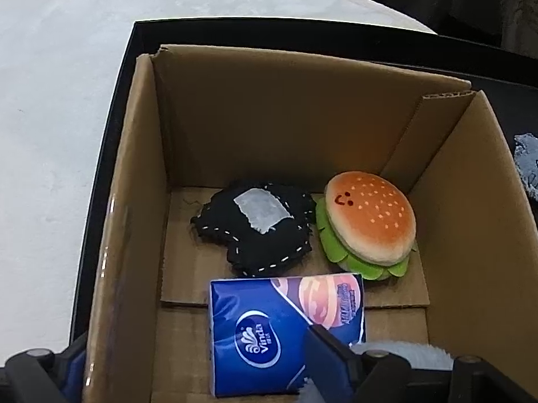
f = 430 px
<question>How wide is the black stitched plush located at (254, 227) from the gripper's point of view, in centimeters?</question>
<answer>5.3 cm</answer>
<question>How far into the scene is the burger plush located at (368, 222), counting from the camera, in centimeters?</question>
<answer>19.2 cm</answer>
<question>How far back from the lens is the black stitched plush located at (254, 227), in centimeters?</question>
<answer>20.4 cm</answer>
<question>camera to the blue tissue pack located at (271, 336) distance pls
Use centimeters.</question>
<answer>17.7 cm</answer>
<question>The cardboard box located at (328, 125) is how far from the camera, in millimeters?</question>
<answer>192 mm</answer>
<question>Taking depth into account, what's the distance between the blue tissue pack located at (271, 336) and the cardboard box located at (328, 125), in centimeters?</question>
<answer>10.1 cm</answer>
